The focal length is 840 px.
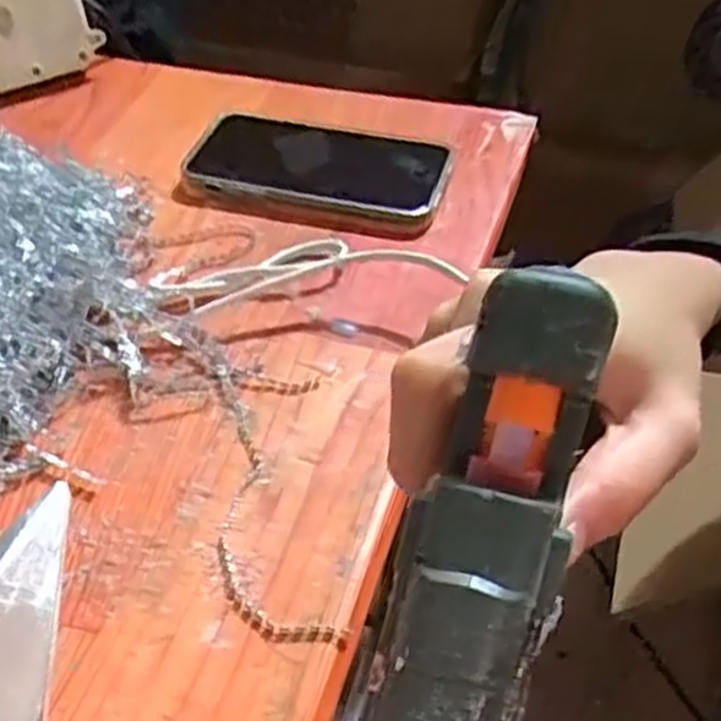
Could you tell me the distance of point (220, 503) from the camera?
0.342 m

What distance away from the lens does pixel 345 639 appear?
296mm

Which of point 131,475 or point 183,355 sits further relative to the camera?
point 183,355

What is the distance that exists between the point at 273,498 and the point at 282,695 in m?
0.088

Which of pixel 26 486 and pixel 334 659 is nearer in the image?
pixel 334 659

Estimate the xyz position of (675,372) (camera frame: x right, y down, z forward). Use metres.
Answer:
(0.078, 0.004, 0.224)

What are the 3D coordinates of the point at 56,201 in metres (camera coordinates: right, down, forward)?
(-0.152, -0.078, 0.422)

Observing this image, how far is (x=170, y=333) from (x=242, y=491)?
0.102 meters

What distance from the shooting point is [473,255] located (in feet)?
1.578

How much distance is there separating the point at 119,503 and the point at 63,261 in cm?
12.4

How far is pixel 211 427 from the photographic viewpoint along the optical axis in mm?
375

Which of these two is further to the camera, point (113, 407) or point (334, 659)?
point (113, 407)

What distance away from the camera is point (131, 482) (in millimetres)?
348

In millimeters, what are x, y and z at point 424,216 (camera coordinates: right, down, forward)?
(33, -78, 494)

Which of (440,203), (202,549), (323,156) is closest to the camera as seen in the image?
(202,549)

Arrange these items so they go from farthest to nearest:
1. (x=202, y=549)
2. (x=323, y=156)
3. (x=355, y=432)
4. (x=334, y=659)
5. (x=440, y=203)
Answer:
(x=323, y=156), (x=440, y=203), (x=355, y=432), (x=202, y=549), (x=334, y=659)

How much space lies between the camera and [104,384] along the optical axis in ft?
1.282

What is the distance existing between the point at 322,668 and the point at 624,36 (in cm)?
44.7

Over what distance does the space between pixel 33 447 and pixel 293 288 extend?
0.158 meters

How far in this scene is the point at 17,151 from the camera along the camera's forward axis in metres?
0.451

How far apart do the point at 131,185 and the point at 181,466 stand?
20.8 cm

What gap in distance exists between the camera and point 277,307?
17.10 inches

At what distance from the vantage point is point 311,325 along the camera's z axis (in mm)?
428
